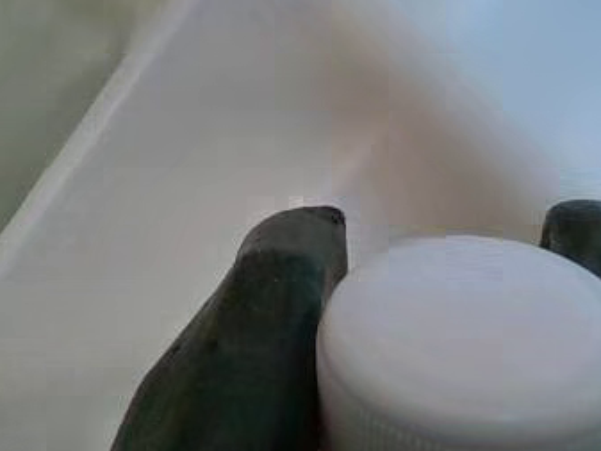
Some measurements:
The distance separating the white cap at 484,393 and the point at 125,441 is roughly 3.0 cm.
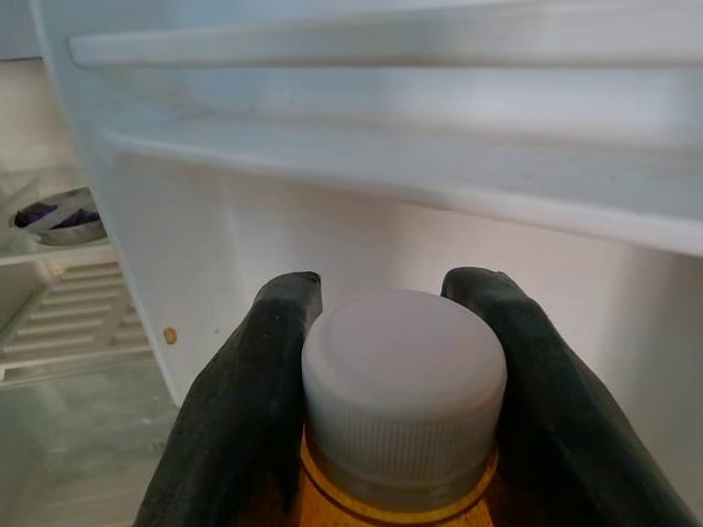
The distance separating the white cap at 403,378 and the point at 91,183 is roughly 26.8 cm.
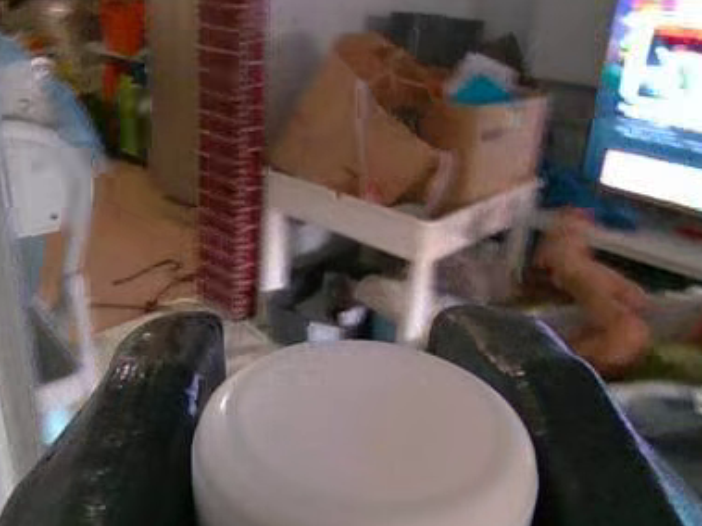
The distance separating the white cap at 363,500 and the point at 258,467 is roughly 0.9 cm.
